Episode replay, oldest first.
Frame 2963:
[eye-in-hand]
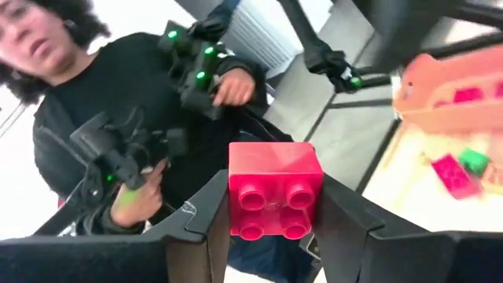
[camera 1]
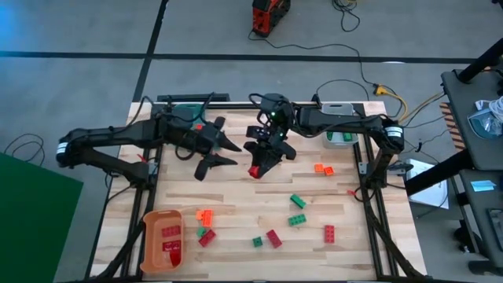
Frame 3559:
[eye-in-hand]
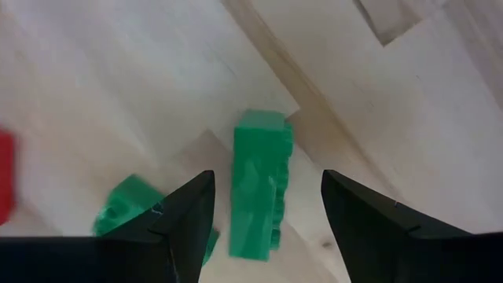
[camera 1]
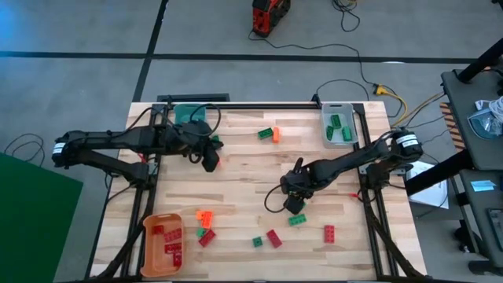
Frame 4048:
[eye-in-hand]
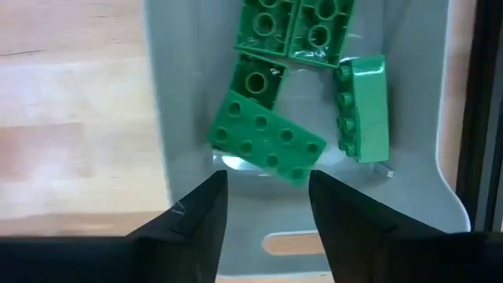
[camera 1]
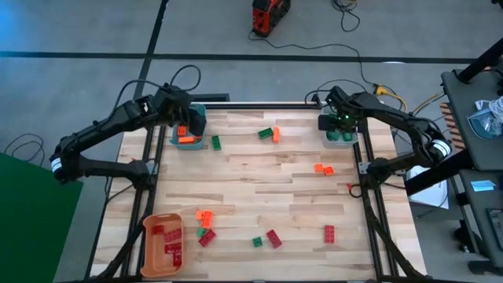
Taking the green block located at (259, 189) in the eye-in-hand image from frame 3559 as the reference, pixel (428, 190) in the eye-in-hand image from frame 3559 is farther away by 0.023 metres.
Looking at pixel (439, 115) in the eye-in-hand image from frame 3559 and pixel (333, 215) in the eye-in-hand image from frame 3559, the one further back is pixel (439, 115) in the eye-in-hand image from frame 3559.
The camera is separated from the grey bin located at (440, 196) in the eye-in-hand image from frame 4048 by 0.138 metres.
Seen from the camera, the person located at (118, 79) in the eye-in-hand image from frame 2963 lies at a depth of 0.600 metres.
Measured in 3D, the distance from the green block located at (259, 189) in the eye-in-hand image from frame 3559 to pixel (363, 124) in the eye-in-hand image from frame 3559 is 0.062 metres.
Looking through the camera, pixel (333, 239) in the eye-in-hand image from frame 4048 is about 0.085 metres away.
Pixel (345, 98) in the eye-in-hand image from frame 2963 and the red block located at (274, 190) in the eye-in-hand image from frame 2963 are 2.483 metres apart.
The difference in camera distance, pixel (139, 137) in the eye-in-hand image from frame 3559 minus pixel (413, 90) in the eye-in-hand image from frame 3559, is 0.032 metres.
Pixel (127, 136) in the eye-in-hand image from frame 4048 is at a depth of 0.194 metres.
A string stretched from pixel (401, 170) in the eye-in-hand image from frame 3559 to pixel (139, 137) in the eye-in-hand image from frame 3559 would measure 0.145 metres.
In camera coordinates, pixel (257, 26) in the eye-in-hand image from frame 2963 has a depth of 3.616 metres.
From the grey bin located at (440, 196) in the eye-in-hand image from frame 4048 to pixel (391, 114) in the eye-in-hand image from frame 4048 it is 0.056 metres.
